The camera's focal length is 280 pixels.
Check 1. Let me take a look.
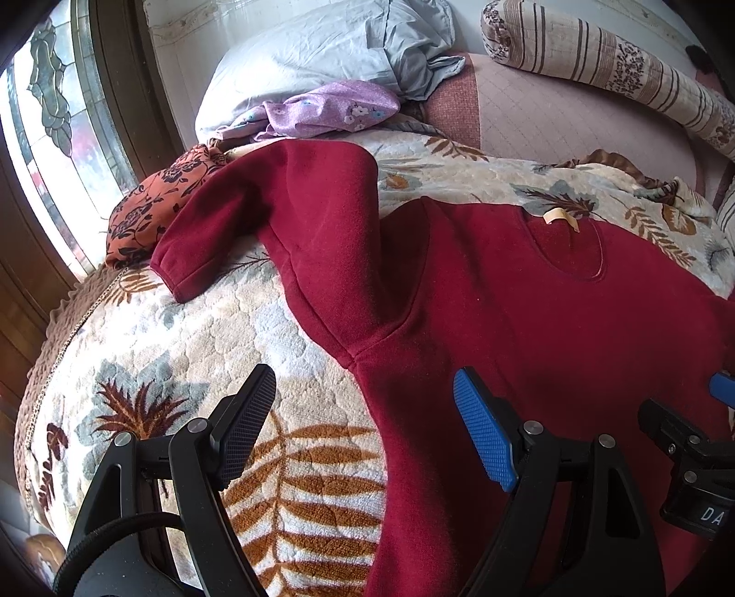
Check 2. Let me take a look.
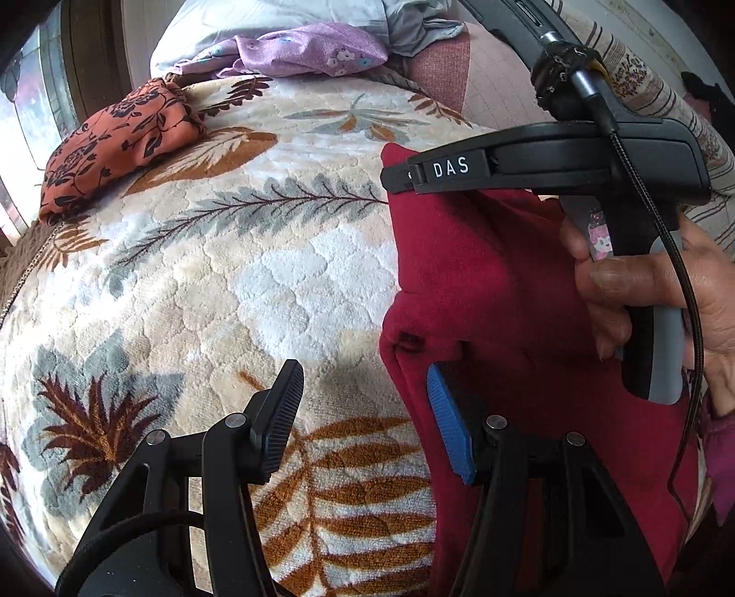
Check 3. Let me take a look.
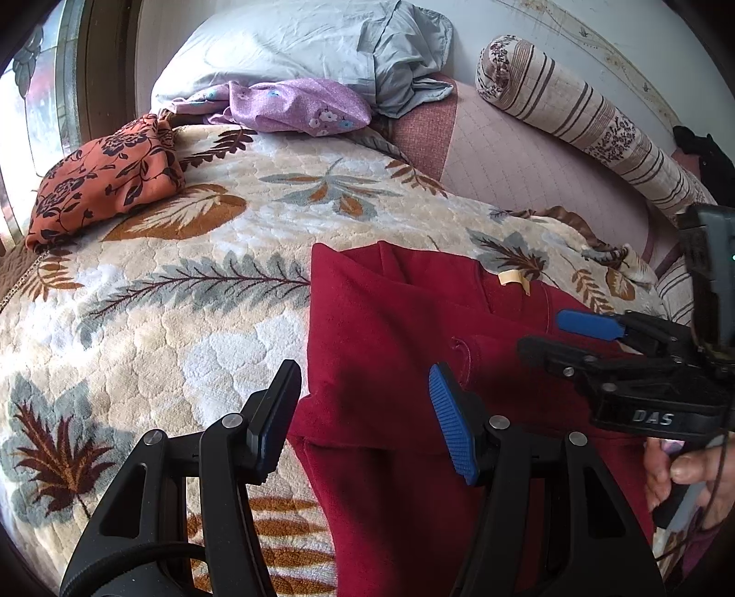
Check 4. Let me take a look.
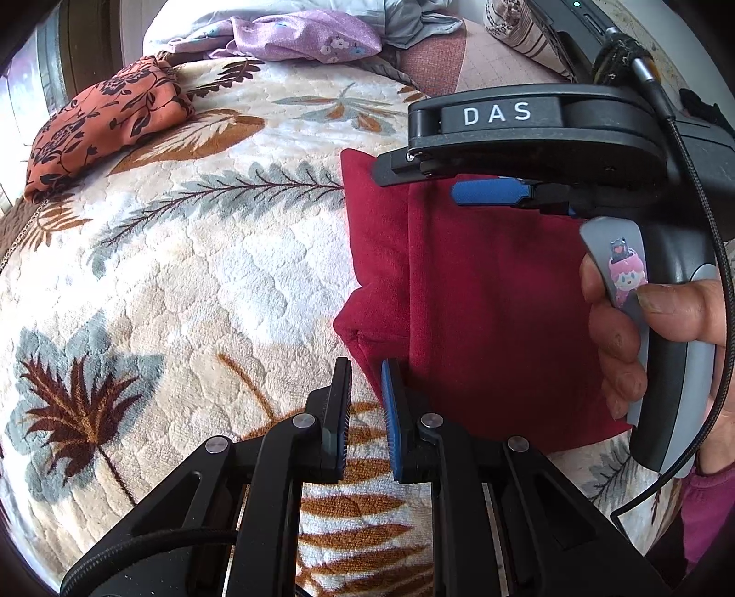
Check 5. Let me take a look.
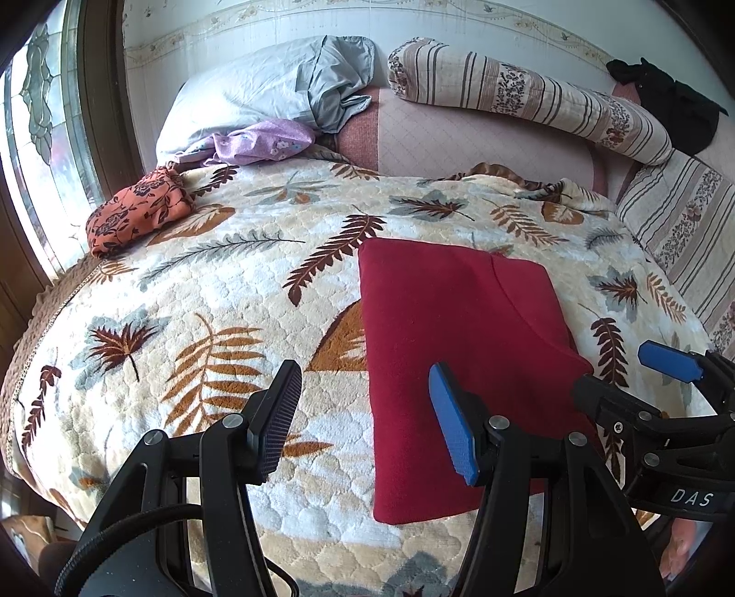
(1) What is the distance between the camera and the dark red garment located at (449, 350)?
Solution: roughly 19.2 cm
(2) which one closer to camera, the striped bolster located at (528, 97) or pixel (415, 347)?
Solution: pixel (415, 347)
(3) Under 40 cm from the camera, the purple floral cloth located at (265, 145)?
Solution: no
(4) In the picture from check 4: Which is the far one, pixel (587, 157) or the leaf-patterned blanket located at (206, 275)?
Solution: the leaf-patterned blanket located at (206, 275)
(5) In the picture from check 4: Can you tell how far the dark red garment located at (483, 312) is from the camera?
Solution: roughly 15.4 cm
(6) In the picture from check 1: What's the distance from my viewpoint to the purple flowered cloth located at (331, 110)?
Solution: roughly 37.3 cm
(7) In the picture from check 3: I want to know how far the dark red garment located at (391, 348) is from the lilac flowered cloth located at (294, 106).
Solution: roughly 35.8 cm
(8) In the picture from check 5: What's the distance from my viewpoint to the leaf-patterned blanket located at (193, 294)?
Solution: roughly 30.1 cm
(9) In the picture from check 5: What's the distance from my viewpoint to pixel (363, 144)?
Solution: roughly 58.6 cm
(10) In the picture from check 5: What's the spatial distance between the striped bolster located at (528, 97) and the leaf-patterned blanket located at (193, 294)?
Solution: roughly 69.4 cm
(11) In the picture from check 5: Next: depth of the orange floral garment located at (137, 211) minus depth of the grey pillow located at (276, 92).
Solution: roughly -16.0 cm
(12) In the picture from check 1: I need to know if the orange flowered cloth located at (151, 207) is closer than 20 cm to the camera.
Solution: no
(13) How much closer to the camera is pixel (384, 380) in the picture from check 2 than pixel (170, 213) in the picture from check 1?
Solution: 15.8 cm
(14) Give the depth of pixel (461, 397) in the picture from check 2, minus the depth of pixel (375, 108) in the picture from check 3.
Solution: -33.7 cm
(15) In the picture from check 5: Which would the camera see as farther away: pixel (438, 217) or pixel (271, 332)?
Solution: pixel (438, 217)
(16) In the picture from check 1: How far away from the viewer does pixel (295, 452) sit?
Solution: roughly 14.1 cm
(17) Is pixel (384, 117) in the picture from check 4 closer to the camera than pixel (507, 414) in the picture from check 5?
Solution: no
